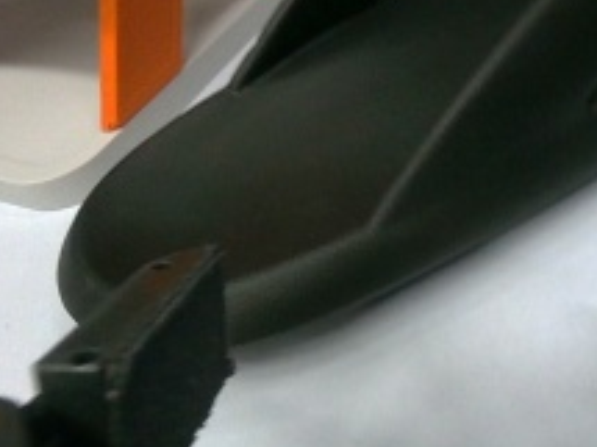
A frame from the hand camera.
Estimate the distance between the camera and the point at (337, 370). A rough figure will do.
Answer:
6 inches
Could you estimate how far the point at (192, 54) is from the camera? A rough figure will do.
Answer:
10 inches
How much more remote from the camera is the point at (48, 31) than the point at (115, 6)? A rough figure will do.
Answer:
4 inches
